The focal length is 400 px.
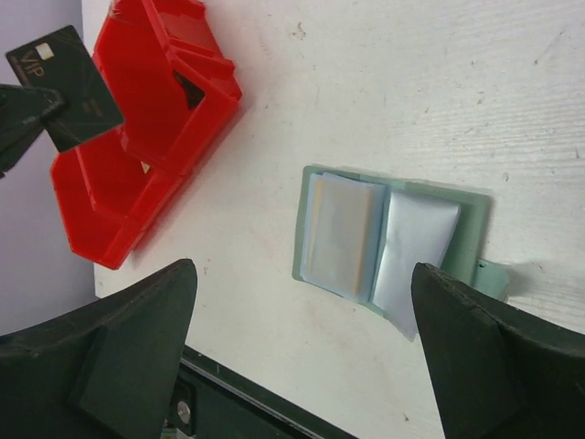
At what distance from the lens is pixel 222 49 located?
430 millimetres

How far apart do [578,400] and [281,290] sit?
342 millimetres

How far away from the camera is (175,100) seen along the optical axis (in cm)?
48.4

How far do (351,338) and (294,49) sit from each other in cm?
25.9

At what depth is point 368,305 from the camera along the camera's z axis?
316 millimetres

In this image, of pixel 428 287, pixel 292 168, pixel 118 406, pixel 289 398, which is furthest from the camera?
pixel 289 398

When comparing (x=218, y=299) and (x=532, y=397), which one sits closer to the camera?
(x=532, y=397)

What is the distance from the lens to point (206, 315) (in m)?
0.49

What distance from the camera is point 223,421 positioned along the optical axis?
475 mm

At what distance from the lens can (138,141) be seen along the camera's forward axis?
42.8 cm

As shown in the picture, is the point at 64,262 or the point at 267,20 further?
the point at 64,262

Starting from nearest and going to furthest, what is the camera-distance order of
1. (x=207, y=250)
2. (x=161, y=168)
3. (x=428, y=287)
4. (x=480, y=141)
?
(x=428, y=287)
(x=480, y=141)
(x=161, y=168)
(x=207, y=250)

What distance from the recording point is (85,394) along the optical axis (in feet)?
0.25

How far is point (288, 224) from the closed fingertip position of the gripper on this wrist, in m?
0.23

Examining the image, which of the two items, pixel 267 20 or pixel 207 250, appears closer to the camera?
pixel 267 20

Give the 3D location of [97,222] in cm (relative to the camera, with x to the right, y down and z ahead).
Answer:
(-28.3, 0.5, 58.8)

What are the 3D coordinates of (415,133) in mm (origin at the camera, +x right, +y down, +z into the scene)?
(88, -61, 280)

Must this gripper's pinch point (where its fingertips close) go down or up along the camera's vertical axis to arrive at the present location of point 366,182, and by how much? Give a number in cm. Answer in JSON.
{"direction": "up", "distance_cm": 4.7}

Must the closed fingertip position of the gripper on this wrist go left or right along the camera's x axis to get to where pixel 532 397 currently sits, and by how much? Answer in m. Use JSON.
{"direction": "right", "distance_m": 0.038}

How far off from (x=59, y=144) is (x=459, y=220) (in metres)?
0.29

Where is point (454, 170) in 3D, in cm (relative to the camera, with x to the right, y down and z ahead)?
(10.9, -3.3, 26.2)

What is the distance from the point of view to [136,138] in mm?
429

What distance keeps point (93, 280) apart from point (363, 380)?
0.64 m

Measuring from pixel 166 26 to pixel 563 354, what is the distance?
0.40 meters

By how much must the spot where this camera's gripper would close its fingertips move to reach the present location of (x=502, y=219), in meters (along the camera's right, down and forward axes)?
(0.128, -0.018, 0.093)

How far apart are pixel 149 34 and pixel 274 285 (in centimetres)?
32.4

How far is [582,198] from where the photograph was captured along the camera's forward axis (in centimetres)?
21.1
